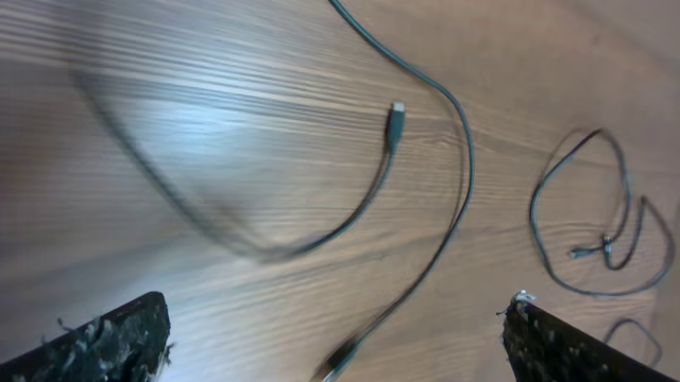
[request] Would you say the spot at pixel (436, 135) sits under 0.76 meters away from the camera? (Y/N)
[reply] Y.
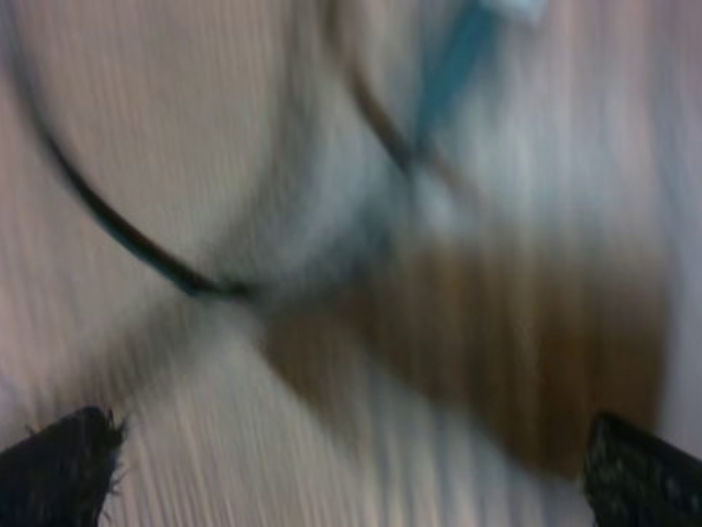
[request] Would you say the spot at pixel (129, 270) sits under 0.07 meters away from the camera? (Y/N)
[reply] N.
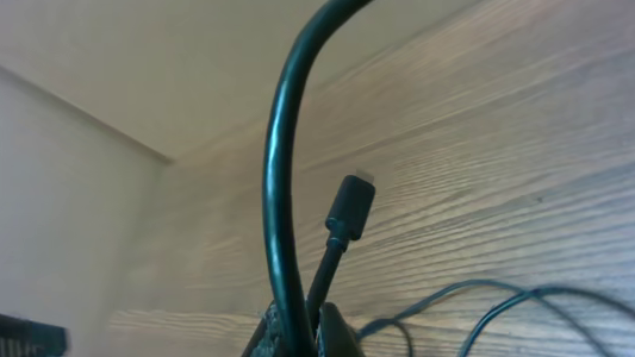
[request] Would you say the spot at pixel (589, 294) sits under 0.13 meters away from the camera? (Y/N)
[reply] N.
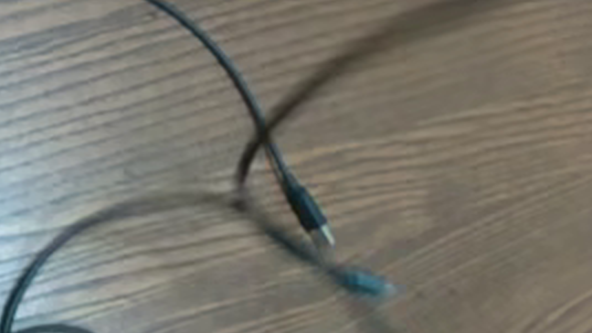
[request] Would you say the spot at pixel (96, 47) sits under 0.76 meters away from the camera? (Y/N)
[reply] Y.
